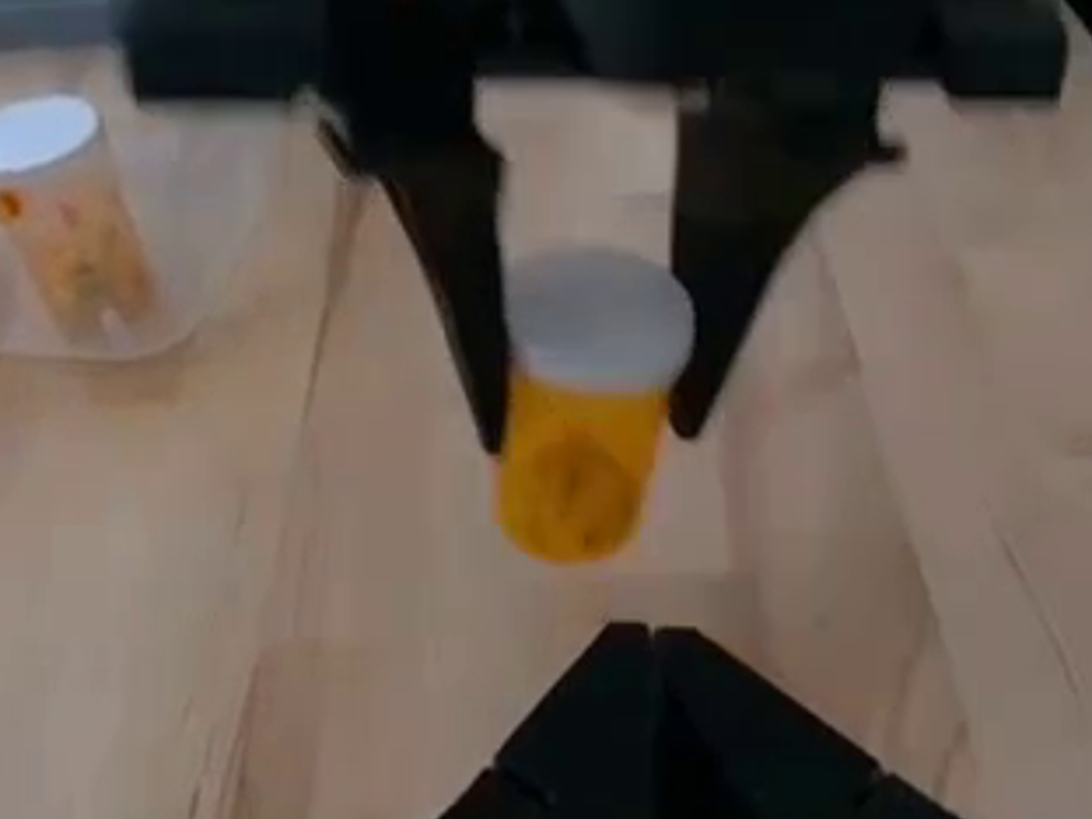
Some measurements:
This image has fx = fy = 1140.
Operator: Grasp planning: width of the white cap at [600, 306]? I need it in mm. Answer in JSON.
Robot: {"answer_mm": 40}
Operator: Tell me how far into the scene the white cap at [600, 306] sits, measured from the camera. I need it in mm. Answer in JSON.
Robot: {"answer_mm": 250}
